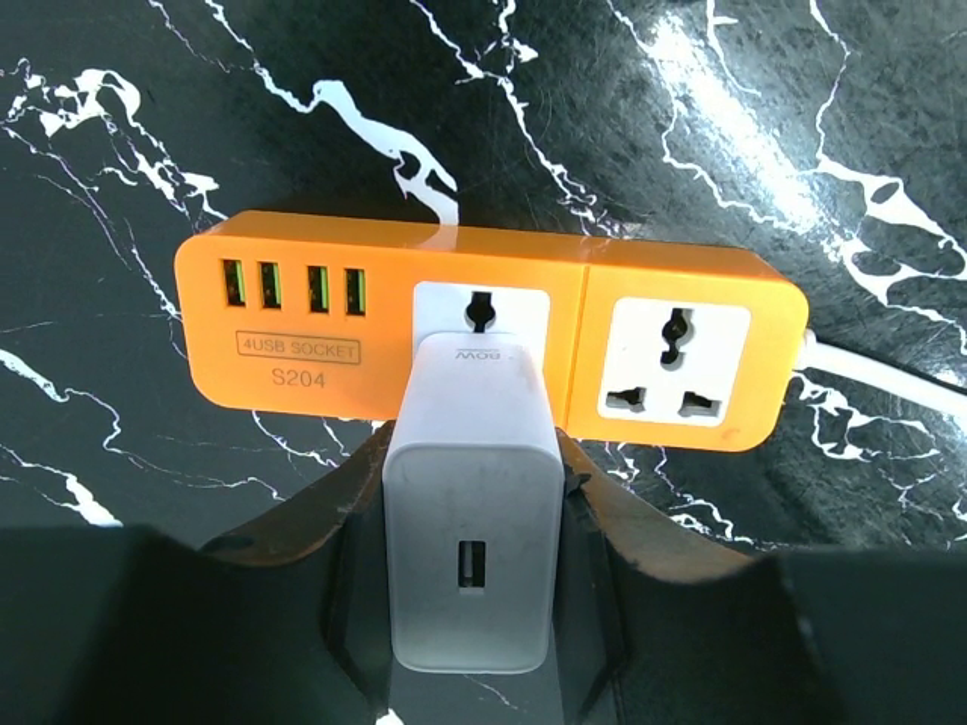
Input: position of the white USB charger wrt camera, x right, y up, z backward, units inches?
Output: (-0.1, -1.0, -4.1)
